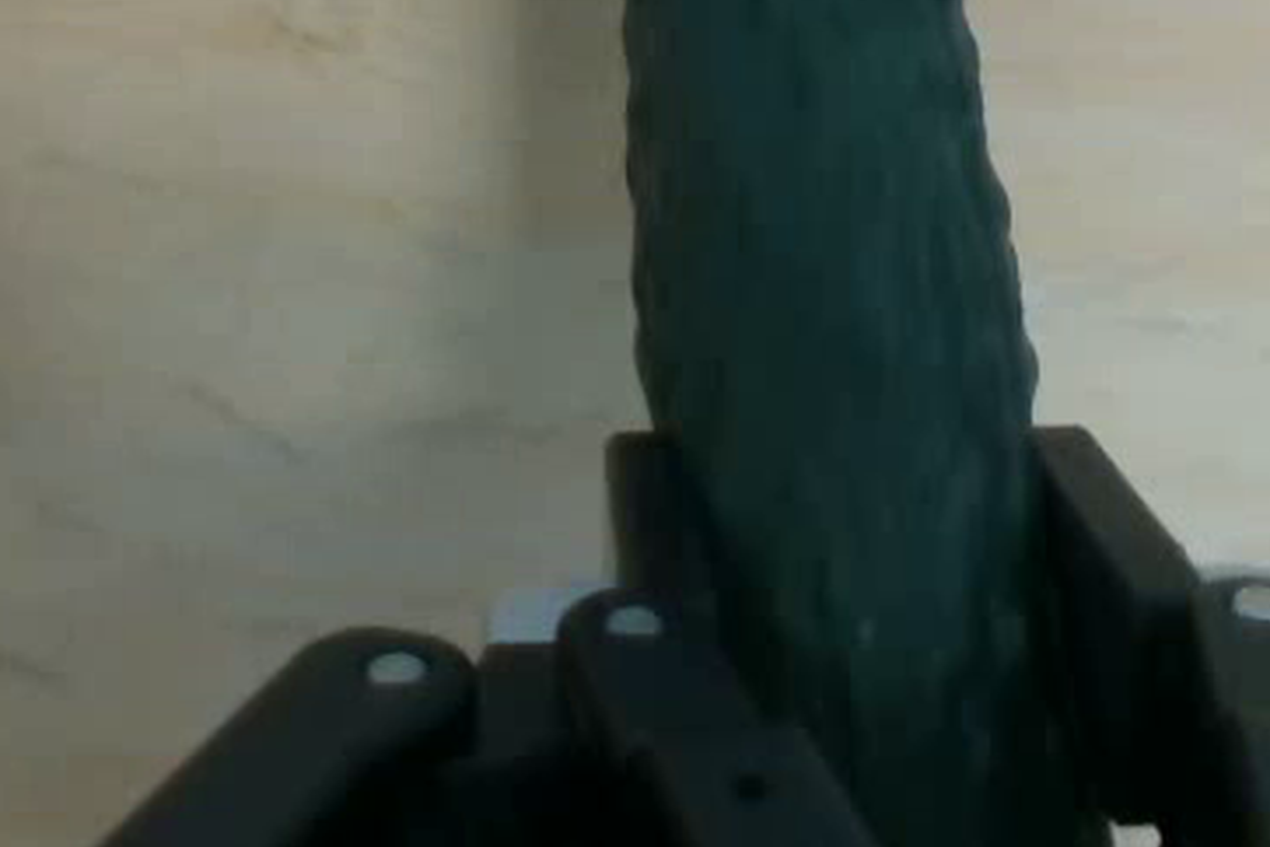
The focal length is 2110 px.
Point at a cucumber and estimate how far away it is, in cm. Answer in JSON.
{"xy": [837, 362], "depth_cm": 17.1}
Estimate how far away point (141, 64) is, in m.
0.247
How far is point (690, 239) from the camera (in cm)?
18.0
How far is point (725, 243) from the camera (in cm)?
17.8
